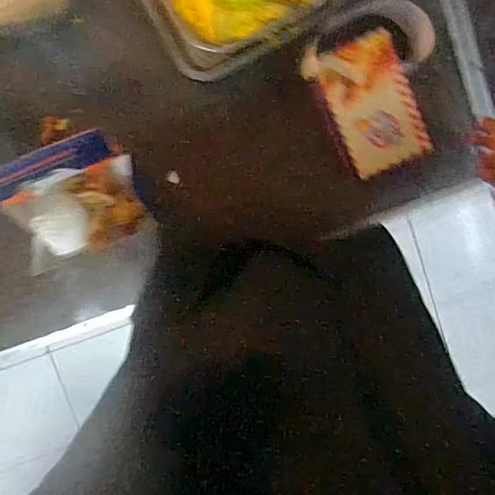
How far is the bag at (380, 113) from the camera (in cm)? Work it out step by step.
Opposite edges: (346, 42), (398, 166)
True span ≈ 18.5 cm
Span in pixels = sqrt((398 - 346)^2 + (166 - 42)^2) = 134 px
Focal length ≈ 490 px
Depth = focal length * true span / span in pixels = 490 * 18.5 / 134 = 67.6 cm
